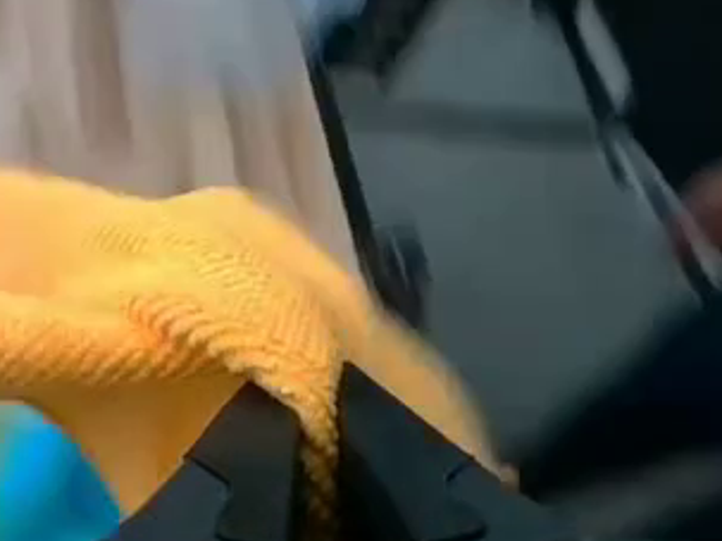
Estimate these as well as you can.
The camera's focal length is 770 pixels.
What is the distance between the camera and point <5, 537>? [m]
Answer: 0.375 m
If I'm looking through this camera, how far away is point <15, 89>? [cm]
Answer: 57.4 cm
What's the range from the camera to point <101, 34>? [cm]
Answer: 63.8 cm
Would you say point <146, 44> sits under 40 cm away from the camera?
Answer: no
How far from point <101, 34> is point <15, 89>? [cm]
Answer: 10.1 cm
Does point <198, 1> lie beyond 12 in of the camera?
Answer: yes
